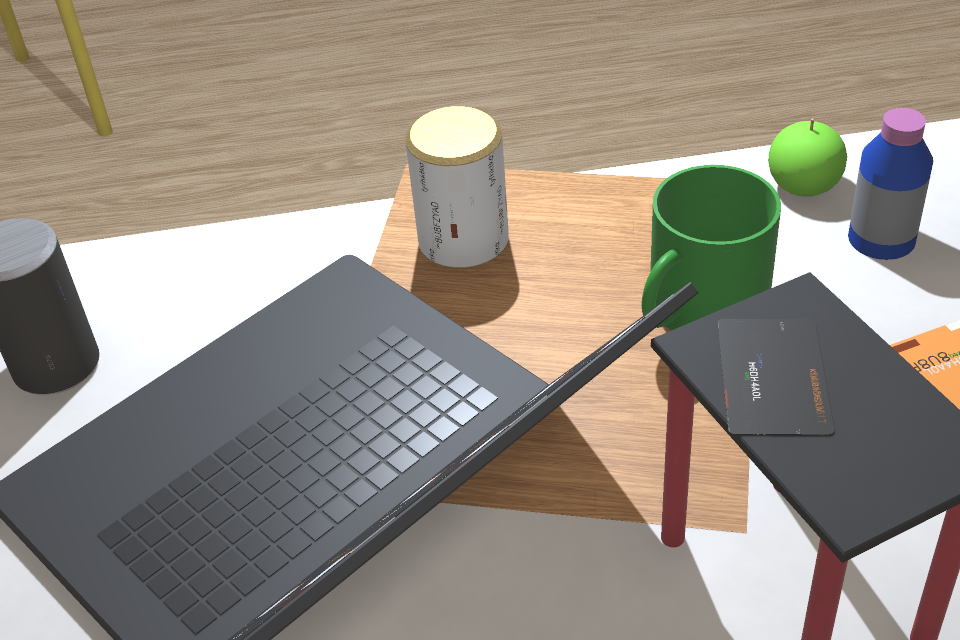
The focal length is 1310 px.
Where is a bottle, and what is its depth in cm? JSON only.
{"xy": [891, 187], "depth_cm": 97.6}
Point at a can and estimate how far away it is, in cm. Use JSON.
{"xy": [458, 186], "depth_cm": 98.6}
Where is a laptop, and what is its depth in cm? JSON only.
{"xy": [280, 458], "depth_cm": 89.9}
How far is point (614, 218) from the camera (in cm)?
108.1
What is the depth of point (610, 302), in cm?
100.9
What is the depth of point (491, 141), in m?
0.984
